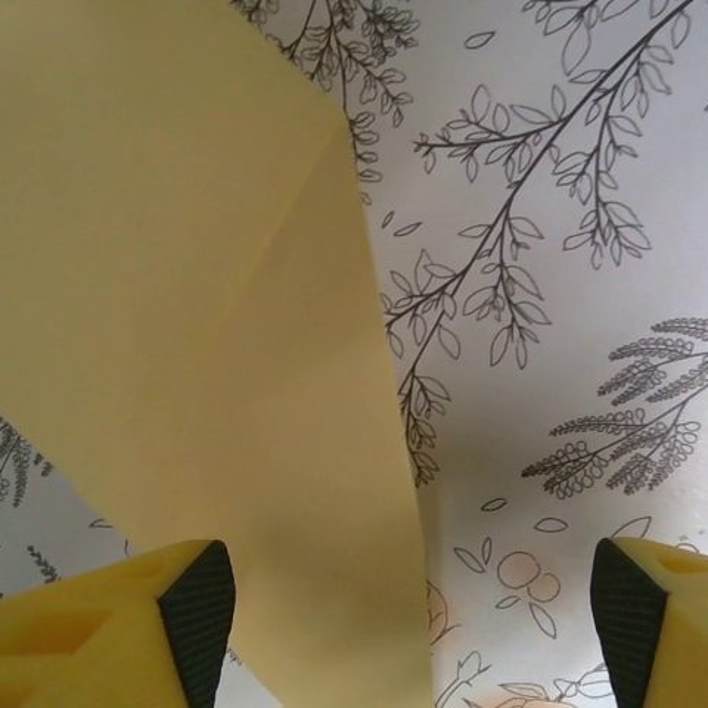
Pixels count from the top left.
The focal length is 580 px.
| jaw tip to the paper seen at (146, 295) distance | 7.9 cm. |
